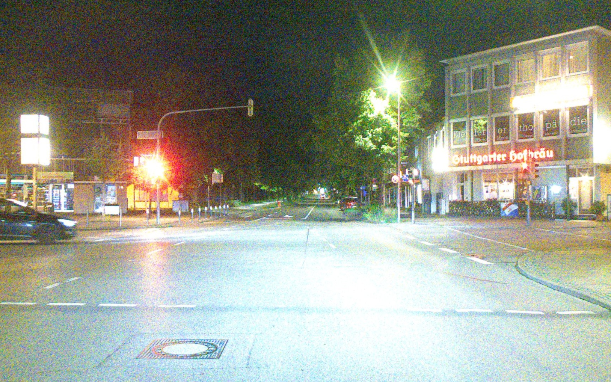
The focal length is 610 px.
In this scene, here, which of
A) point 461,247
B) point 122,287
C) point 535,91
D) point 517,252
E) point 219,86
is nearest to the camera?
point 122,287

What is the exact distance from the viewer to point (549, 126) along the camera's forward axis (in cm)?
3537

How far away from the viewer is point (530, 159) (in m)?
30.7

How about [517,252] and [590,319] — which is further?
[517,252]

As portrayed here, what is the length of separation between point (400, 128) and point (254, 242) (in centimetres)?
2376

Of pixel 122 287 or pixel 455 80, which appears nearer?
pixel 122 287

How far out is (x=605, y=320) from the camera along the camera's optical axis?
7.74m

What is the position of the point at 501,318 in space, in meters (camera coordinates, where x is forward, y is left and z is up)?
(7.74, -2.51, -1.56)

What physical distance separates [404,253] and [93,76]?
48.5m

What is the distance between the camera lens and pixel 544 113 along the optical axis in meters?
35.8

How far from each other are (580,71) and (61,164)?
39.9 m

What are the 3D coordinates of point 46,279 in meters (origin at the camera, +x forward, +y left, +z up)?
(10.84, 4.62, -1.51)

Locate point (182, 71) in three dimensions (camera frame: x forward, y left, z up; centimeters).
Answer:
(6105, 1237, 1146)

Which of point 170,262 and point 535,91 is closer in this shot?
point 170,262

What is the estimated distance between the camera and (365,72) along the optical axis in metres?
42.5

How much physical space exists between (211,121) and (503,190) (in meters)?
28.2

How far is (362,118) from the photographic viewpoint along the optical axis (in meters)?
40.4

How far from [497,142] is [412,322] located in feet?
107

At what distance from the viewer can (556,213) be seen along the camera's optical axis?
122 ft

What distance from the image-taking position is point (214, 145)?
2319 inches

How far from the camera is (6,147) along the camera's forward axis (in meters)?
49.9

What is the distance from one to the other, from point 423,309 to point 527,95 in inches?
1212

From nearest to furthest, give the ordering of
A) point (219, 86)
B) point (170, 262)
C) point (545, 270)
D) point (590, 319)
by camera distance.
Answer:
point (590, 319)
point (545, 270)
point (170, 262)
point (219, 86)
